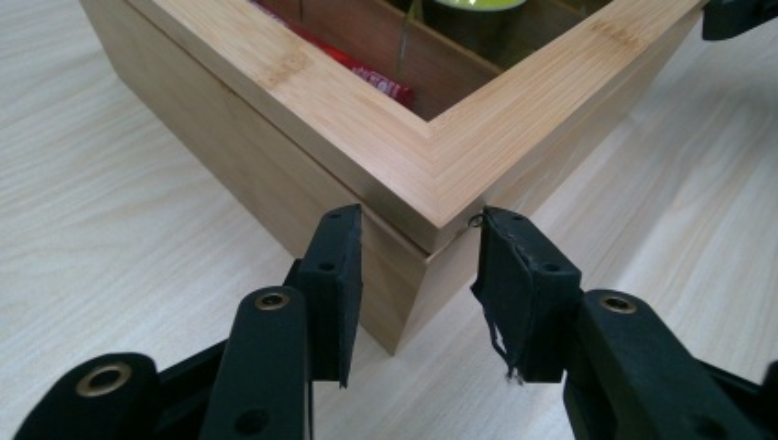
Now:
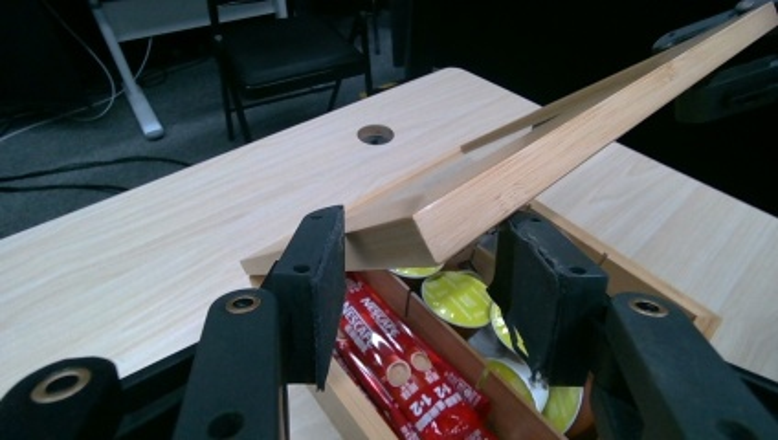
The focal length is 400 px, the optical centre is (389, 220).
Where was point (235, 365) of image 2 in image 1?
on the gripper
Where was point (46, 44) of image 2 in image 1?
out of view
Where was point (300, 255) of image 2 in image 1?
on the gripper
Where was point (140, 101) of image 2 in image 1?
out of view
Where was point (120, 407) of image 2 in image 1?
on the gripper
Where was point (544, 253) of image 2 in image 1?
on the gripper
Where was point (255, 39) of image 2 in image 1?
out of view
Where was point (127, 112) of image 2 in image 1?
out of view
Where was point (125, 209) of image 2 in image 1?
out of view
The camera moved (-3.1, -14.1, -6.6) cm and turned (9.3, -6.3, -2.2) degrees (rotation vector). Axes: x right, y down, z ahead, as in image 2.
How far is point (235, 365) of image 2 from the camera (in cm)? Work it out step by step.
Same point in image 1: it moves with the camera, so can't triangulate
Estimated depth ≈ 5.5 cm
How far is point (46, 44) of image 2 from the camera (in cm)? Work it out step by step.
Same point in image 1: out of view, so can't triangulate
Estimated depth ≈ 132.0 cm
